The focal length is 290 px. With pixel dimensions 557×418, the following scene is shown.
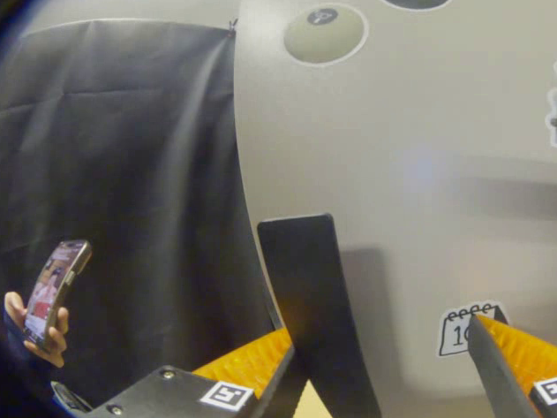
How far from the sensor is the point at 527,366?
2.56 inches

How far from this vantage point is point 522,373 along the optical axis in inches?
2.47

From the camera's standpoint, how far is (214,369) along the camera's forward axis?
0.107m

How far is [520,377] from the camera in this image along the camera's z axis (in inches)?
2.38
